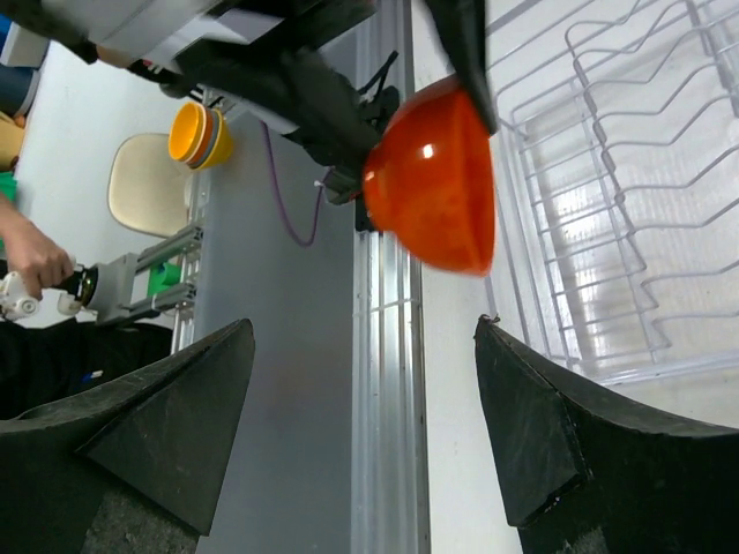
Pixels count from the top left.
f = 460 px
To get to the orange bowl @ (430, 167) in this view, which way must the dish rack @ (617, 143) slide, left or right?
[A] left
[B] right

A

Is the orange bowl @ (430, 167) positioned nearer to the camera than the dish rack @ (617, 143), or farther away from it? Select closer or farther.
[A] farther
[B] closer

B

